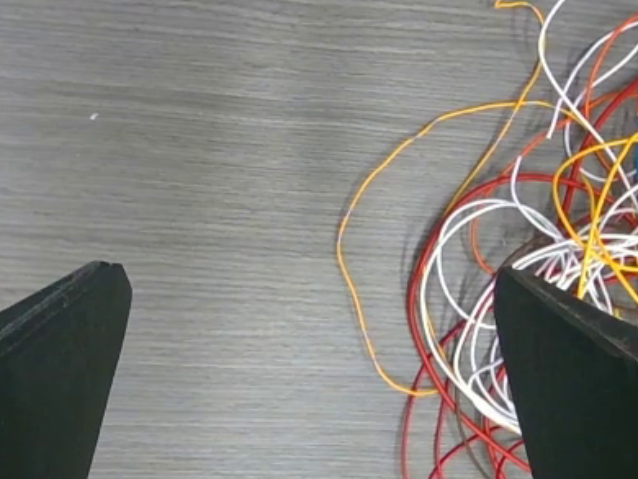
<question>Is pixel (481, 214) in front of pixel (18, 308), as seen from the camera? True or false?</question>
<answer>False</answer>
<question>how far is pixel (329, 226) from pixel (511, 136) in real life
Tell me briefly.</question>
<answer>Between pixel (511, 136) and pixel (329, 226), the distance is 99 mm.</answer>
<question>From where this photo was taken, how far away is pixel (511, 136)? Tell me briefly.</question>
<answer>In camera coordinates, pixel (511, 136) has a depth of 309 mm.</answer>
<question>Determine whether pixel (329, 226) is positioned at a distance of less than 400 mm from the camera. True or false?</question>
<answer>True</answer>
